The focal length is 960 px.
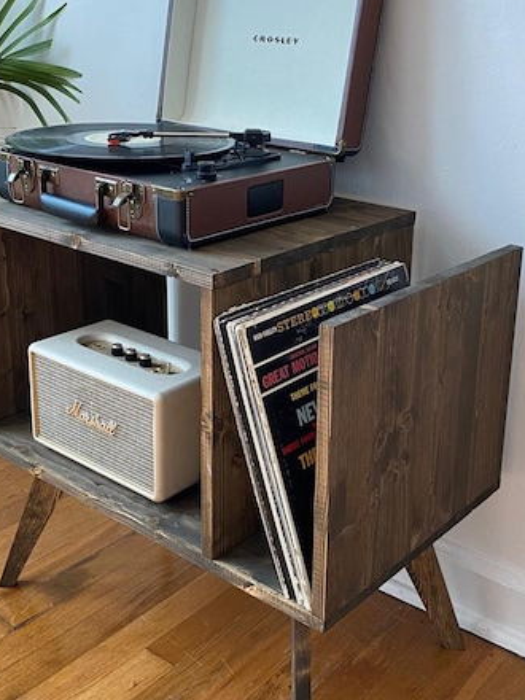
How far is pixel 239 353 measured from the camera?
1.08 metres

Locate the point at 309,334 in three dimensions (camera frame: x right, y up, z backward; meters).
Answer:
(0.06, 0.02, -1.14)

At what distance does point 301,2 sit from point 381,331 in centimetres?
64

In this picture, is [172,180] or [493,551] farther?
[493,551]

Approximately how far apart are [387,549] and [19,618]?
0.69 m

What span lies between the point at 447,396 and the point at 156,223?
434 mm

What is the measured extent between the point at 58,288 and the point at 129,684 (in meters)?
0.65

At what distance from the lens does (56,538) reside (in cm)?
180

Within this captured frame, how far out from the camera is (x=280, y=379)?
1123 millimetres

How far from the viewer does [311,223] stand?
1.31 meters

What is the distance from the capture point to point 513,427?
4.73 feet

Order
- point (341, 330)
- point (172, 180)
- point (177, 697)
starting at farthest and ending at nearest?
point (177, 697), point (172, 180), point (341, 330)

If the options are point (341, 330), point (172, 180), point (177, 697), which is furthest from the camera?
point (177, 697)

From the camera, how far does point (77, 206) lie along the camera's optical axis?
126 cm

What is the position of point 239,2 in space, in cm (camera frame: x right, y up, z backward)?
(-4, 56, -152)

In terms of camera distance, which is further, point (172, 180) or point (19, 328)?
point (19, 328)

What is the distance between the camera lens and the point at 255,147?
136 cm

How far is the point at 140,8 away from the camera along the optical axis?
169 centimetres

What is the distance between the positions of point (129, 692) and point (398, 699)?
1.29 ft

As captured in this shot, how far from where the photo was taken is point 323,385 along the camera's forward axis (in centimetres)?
102

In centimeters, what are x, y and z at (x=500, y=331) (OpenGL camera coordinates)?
(33, 3, -132)

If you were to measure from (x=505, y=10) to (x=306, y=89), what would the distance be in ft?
1.06
